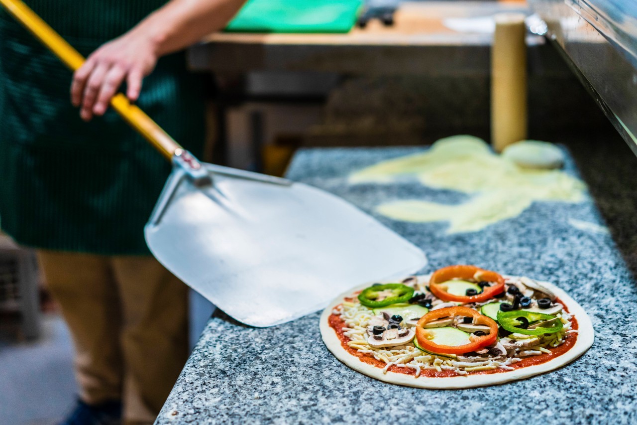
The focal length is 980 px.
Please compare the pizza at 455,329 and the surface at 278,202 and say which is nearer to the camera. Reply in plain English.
Looking at the pizza at 455,329 and the surface at 278,202, what sits nearer the lens is the pizza at 455,329.
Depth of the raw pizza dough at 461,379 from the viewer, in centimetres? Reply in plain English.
In this image, the depth of the raw pizza dough at 461,379 is roughly 100 cm.
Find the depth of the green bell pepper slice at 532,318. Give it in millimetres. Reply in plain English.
The camera is separated from the green bell pepper slice at 532,318 by 1068 mm.
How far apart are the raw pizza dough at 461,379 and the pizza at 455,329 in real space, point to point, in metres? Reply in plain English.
Straight-line distance, the raw pizza dough at 461,379 to the pizza at 455,329: 0.08 m.
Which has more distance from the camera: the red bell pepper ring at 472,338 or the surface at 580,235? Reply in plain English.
Seen from the camera, of the surface at 580,235 and the red bell pepper ring at 472,338 the further one is the surface at 580,235.
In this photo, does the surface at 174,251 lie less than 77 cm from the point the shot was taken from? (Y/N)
N.
